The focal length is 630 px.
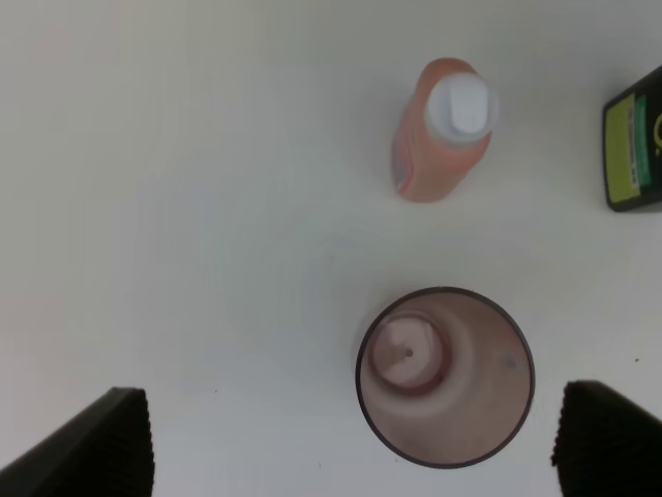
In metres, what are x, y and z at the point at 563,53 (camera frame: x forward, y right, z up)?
(0.355, 0.127, 0.111)

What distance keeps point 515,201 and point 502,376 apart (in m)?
0.118

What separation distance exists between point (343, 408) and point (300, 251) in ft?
0.288

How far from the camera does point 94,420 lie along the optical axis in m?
0.101

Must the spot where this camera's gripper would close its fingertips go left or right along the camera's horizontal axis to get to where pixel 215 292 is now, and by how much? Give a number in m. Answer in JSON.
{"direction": "left", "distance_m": 0.069}

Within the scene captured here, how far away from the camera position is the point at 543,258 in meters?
0.346

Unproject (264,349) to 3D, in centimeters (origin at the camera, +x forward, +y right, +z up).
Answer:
(33.7, -3.9, -5.2)

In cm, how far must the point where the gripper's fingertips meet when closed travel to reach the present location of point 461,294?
12.8

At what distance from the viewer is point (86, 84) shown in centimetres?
34.5

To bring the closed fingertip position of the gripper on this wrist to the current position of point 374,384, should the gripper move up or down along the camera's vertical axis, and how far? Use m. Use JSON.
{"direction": "down", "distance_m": 0.041}

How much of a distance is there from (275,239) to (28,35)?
0.576 feet

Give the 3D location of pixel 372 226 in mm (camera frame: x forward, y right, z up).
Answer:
(344, 20, 14)

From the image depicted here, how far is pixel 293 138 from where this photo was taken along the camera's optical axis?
347 mm

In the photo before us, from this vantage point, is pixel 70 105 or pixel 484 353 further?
pixel 70 105

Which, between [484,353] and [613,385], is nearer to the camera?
[484,353]

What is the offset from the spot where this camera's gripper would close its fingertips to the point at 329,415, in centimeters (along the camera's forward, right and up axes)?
(21.3, -0.8, -5.7)

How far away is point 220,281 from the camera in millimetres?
339

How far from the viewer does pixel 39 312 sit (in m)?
0.335

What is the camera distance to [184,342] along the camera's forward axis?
0.336 metres

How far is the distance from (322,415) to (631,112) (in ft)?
0.721

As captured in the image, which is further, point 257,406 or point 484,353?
point 257,406

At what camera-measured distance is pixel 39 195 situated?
34.0cm

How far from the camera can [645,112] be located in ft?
0.977

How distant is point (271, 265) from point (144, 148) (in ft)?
0.309

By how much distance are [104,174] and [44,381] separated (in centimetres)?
11.4
